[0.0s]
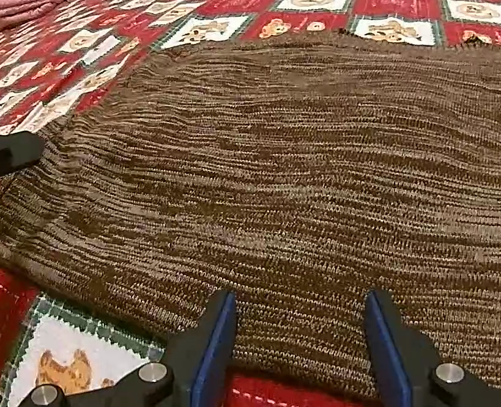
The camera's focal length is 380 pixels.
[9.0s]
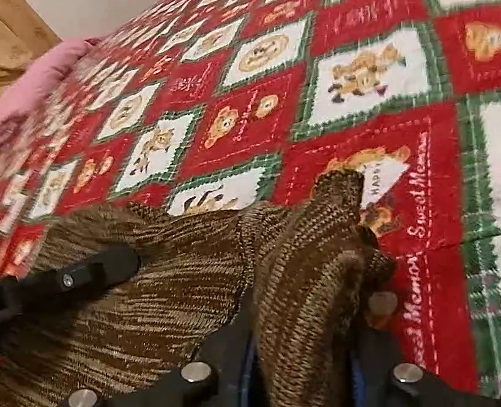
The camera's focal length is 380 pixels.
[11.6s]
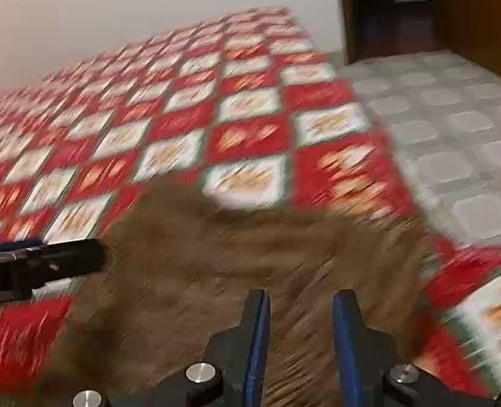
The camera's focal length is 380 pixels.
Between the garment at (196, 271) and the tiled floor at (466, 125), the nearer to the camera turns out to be the garment.
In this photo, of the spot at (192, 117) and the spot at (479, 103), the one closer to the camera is the spot at (192, 117).
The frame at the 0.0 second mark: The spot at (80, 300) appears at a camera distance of 14.3 cm.
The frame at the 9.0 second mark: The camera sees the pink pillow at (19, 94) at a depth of 122.1 cm.
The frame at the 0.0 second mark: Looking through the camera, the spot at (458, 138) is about 15.2 cm away.
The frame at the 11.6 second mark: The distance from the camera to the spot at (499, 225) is 94.5 cm.
